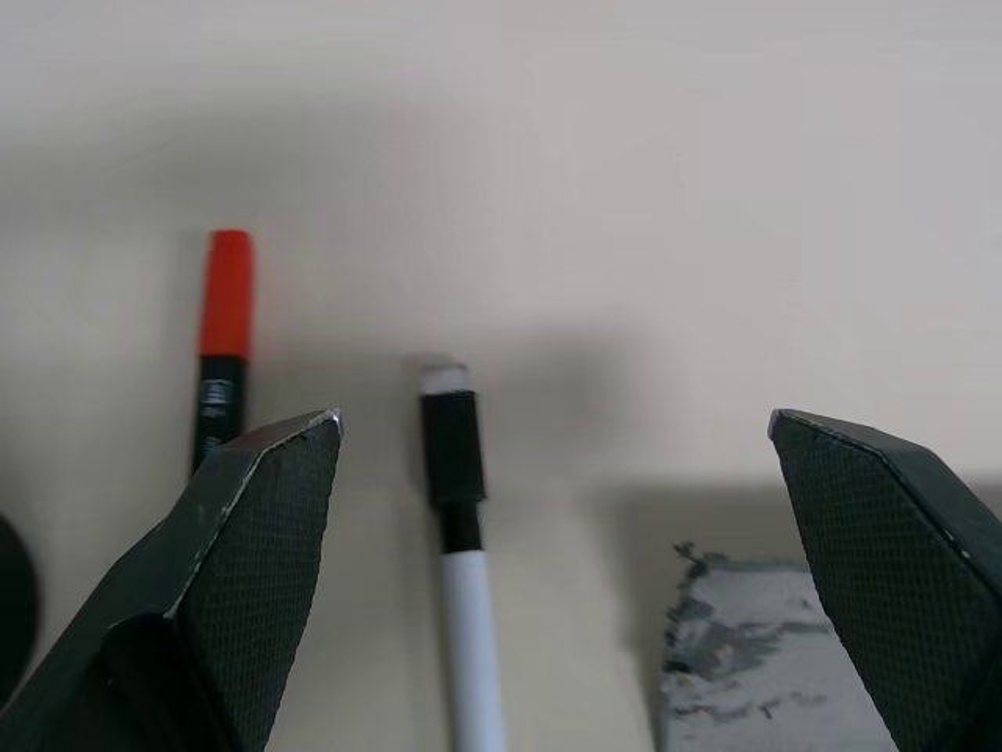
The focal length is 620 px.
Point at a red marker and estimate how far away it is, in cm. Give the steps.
Position in the image: (224, 351)
Endpoints: (201, 350), (249, 353)
Size in the image = √((249 - 201)² + (353 - 350)²) = 48 px
Real size ≈ 1.0 cm
Distance = focal length · real size / size in the image = 620 · 1.0 / 48 = 12.9 cm
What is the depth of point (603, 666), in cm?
12.2
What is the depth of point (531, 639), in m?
0.12
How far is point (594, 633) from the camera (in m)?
0.12
